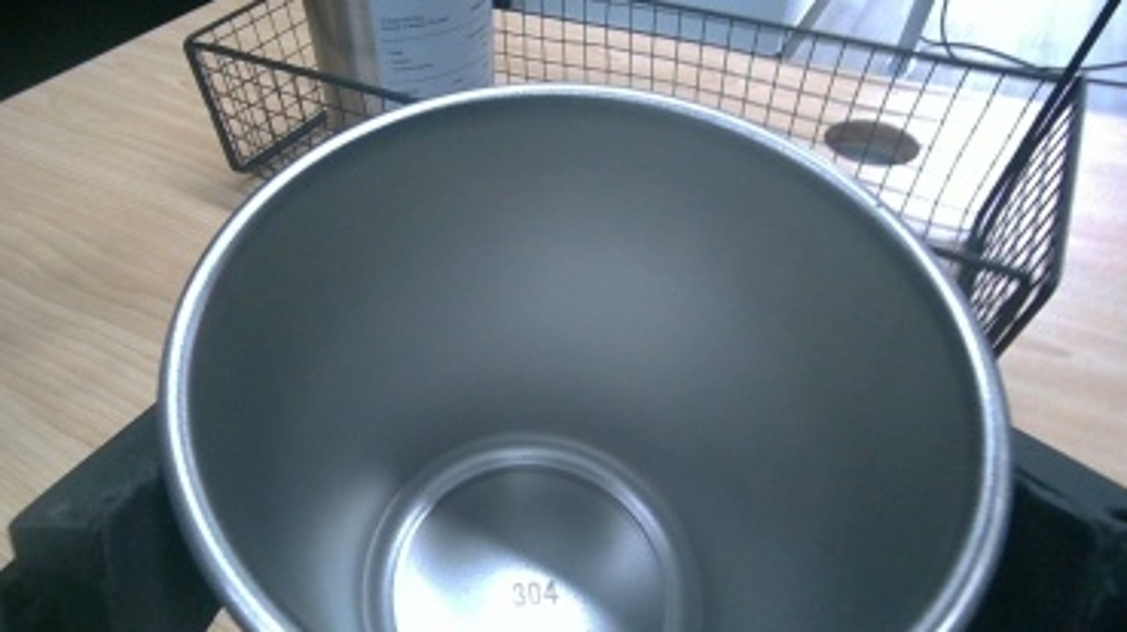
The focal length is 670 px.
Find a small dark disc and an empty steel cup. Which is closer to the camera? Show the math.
Small dark disc: at (868, 145), depth ≈ 37.4 cm
Empty steel cup: at (581, 380), depth ≈ 11.5 cm
Compare the depths: 11.5 < 37.4
Closer: empty steel cup
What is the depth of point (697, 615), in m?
0.101
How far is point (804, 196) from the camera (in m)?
0.084
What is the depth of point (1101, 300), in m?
0.283
